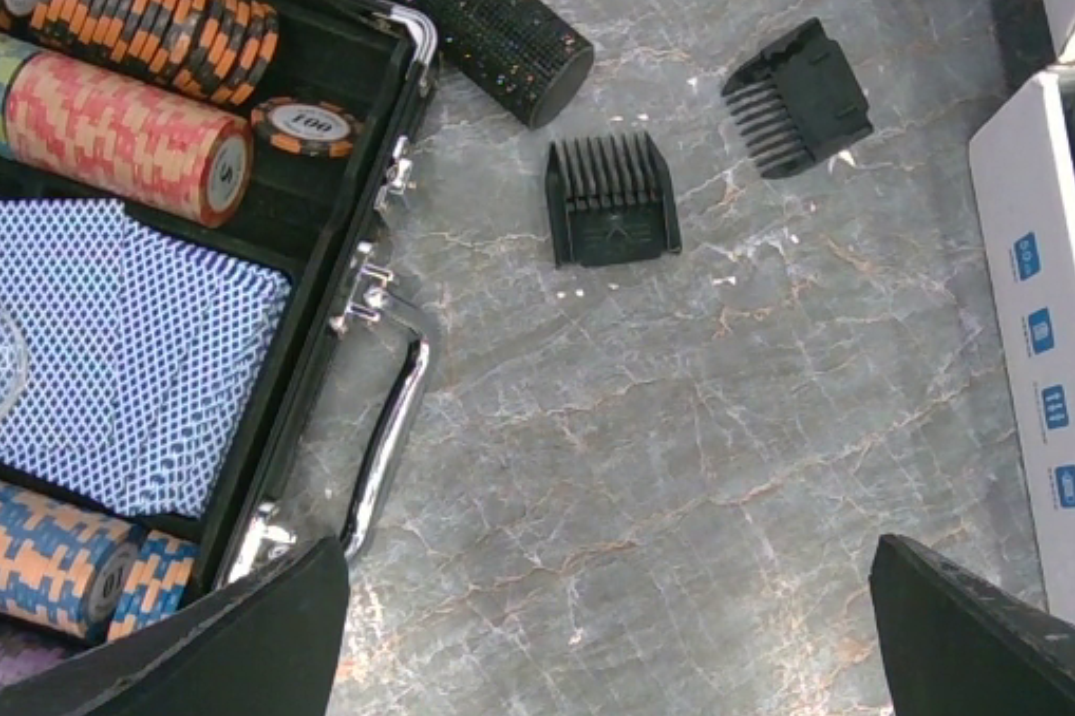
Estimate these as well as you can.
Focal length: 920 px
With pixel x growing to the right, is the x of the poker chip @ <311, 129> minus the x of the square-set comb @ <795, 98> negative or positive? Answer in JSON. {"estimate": "negative"}
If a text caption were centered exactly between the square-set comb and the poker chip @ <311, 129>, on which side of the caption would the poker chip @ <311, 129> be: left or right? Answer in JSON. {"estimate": "left"}
